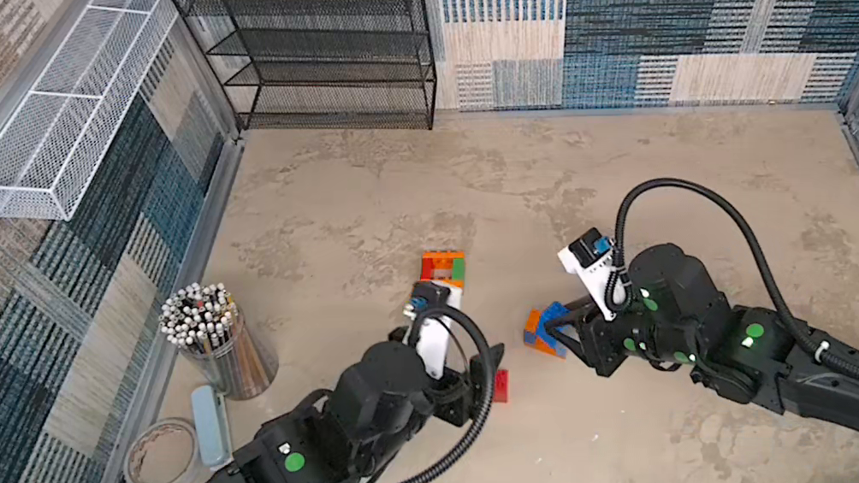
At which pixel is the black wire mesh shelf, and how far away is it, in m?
(301, 32), 1.120 m
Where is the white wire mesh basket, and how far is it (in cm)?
(42, 163), 71.6 cm
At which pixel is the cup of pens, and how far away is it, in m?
(206, 322), 0.766 m
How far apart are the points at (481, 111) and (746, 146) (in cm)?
50.4
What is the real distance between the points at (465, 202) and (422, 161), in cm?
12.1
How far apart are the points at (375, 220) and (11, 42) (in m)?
0.535
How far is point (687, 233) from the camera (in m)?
1.054
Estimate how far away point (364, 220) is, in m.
1.089
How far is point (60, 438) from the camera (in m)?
0.803
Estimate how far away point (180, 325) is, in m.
0.760
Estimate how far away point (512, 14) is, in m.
1.117
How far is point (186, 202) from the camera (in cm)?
111.5
